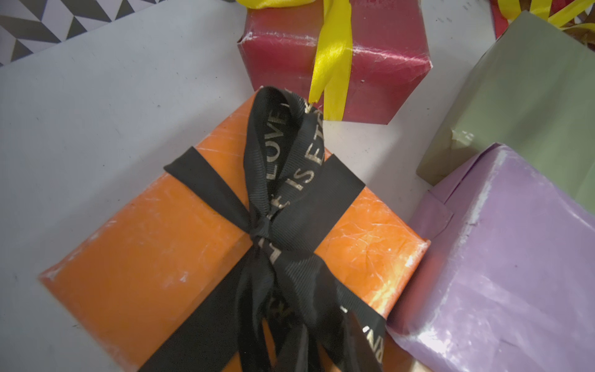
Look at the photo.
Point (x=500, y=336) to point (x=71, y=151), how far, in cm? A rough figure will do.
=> In the real scene, point (x=500, y=336) and point (x=71, y=151) are separated by 34 cm, point to point.
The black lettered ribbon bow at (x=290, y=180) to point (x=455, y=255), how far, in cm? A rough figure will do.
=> In the real scene, the black lettered ribbon bow at (x=290, y=180) and point (x=455, y=255) are separated by 10 cm, point to point.
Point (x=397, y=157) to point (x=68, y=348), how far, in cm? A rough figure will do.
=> In the real scene, point (x=397, y=157) and point (x=68, y=348) are separated by 30 cm, point to point.
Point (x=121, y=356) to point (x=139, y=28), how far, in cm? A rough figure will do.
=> In the real scene, point (x=121, y=356) and point (x=139, y=28) are separated by 29 cm, point to point.
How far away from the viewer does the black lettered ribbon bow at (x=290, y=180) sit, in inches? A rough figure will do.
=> The camera is separated from the black lettered ribbon bow at (x=290, y=180) by 4 in.
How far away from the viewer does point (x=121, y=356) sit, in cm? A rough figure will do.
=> Looking through the camera, point (x=121, y=356) is about 9 cm away.
